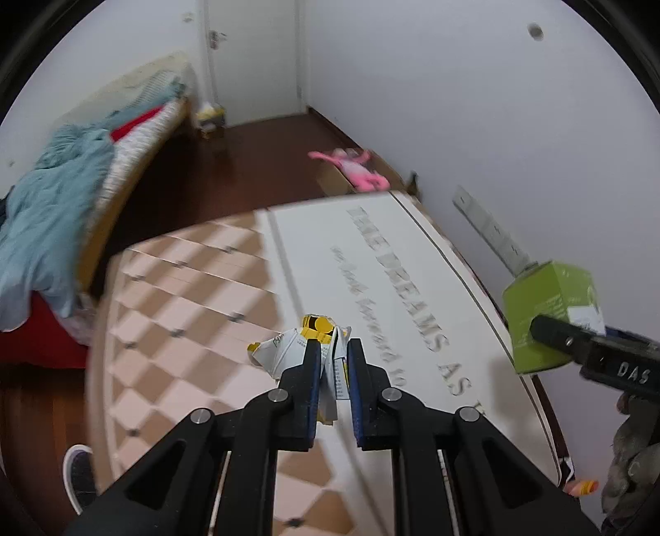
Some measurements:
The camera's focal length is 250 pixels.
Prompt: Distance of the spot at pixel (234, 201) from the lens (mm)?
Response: 1250 mm

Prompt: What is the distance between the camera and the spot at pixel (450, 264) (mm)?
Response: 409 mm

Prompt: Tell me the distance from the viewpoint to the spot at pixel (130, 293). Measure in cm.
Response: 34.8 cm

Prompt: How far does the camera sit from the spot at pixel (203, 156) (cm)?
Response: 164.7 cm

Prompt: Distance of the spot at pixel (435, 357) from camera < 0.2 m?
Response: no

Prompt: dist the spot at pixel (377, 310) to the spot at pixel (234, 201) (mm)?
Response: 1178 mm

